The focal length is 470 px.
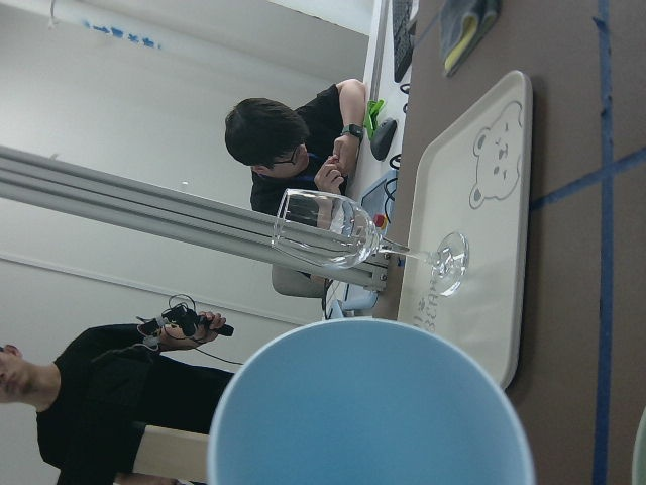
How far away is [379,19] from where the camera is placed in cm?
157.6

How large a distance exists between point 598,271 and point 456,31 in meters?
0.412

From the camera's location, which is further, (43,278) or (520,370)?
(43,278)

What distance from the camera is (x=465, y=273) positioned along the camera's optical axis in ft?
1.587

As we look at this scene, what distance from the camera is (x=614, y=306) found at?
0.303m

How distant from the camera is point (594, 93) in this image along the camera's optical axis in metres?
0.366

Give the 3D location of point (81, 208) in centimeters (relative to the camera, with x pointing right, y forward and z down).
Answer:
(-30.9, 59.8, -4.7)

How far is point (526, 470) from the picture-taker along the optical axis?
0.469ft

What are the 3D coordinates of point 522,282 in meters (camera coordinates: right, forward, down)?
(0.164, 0.387, 0.031)

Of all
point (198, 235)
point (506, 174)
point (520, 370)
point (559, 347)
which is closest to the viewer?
point (559, 347)

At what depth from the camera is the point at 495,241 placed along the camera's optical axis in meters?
0.445

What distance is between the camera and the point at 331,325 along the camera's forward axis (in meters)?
0.179

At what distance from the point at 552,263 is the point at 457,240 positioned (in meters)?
0.146

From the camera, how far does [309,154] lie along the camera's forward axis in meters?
1.469

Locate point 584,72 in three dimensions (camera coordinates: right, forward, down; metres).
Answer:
(0.213, 0.382, -0.141)

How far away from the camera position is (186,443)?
1.130 metres

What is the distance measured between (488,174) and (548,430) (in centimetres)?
26.0

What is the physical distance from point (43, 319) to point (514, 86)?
239.8 cm

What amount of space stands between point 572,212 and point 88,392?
1.095 meters

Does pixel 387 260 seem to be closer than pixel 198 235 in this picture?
No

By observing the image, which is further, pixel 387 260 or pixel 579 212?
pixel 387 260

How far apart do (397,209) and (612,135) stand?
0.392 metres

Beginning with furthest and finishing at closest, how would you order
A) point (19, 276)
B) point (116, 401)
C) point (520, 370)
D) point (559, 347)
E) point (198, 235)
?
point (19, 276)
point (116, 401)
point (198, 235)
point (520, 370)
point (559, 347)
